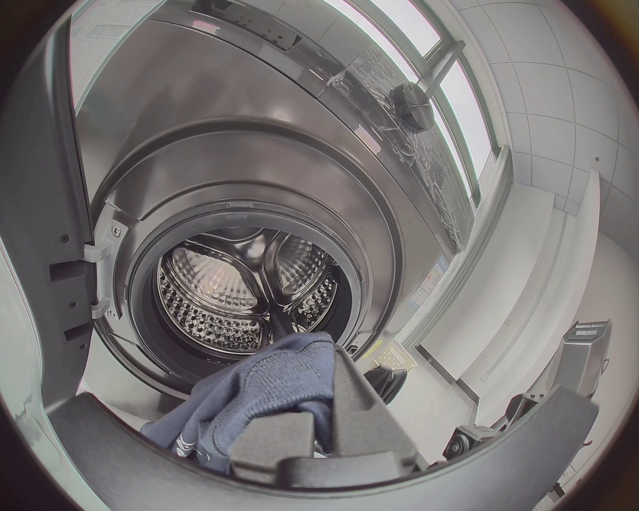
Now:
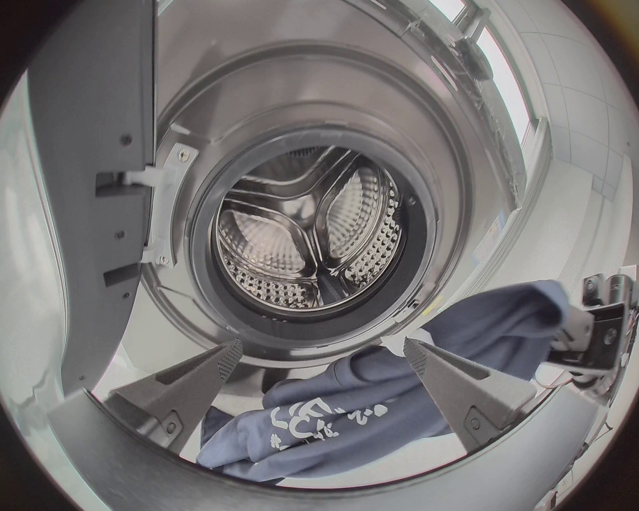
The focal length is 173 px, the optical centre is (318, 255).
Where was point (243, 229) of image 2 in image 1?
[195, 265]
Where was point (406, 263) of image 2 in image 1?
[340, 313]
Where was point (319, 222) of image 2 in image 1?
[267, 263]
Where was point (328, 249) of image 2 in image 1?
[280, 287]
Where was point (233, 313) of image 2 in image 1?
[175, 360]
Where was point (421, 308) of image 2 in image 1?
[361, 352]
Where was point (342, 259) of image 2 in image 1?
[295, 296]
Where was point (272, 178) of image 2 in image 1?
hidden
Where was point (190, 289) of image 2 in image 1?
[134, 338]
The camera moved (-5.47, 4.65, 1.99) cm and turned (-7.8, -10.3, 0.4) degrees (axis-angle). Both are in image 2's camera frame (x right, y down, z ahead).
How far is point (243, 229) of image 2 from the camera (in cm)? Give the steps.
Same point in image 1: (195, 265)
Lens distortion: too large to triangulate
Estimated depth ≈ 44.5 cm
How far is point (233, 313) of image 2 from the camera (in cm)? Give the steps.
Same point in image 1: (175, 360)
Lens distortion: too large to triangulate
Estimated depth ≈ 21.8 cm
